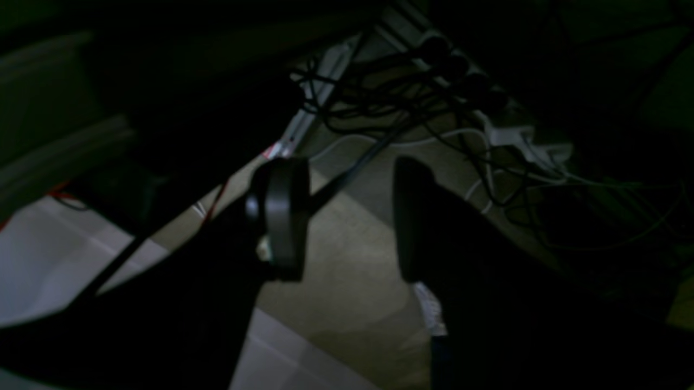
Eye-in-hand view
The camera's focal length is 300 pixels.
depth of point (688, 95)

48.5 cm

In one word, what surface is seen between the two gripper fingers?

Floor

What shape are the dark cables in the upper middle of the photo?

They are long and thin, with many bends and loops.

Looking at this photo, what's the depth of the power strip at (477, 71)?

46.7 cm

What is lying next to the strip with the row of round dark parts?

A tangle of dark cables is lying next to it.

